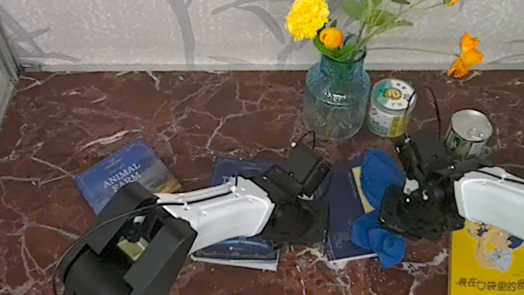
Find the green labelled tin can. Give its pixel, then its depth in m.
(393, 98), 1.068 m
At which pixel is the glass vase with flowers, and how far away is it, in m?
(338, 92), 1.042 m
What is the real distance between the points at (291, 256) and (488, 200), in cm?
39.2
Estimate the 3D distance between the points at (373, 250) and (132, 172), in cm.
45.4
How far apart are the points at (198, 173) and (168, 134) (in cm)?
11.1
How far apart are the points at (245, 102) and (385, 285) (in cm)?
46.0
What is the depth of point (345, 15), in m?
1.004
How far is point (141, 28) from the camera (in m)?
1.199
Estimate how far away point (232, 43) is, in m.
1.228
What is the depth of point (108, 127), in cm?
114.0
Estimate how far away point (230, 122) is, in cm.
115.1
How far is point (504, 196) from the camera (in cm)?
62.5
